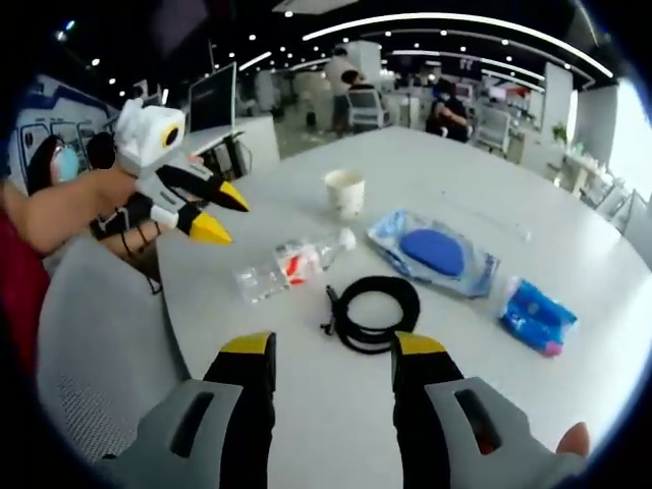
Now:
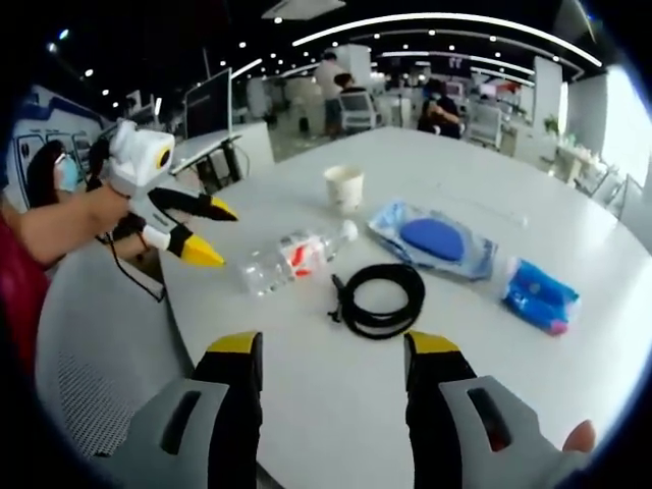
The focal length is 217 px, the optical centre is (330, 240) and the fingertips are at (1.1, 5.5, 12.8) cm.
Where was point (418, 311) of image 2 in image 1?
[412, 327]
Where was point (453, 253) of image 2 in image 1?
[453, 267]
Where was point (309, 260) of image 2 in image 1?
[303, 269]
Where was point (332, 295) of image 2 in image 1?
[326, 307]
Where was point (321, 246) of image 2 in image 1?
[316, 255]
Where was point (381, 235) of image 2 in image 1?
[380, 245]
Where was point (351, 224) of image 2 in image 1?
[349, 233]
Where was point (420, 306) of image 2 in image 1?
[414, 322]
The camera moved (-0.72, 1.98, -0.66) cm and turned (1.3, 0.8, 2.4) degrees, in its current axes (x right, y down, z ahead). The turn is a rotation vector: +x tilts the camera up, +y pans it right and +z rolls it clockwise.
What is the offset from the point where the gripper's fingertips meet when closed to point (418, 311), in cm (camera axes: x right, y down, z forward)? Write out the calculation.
Match in image 1: (412, 327)
Lens distortion: too large to triangulate
Estimated depth ≈ 22.9 cm
Right of the camera ≈ 10.3 cm
Down from the camera ≈ 8.3 cm
Offset = (right, down, depth) − fingertips = (10.3, 8.3, 22.9) − (1.1, 5.5, 12.8) = (9.2, 2.8, 10.1) cm
If I closed now, would that point be between the fingertips? no
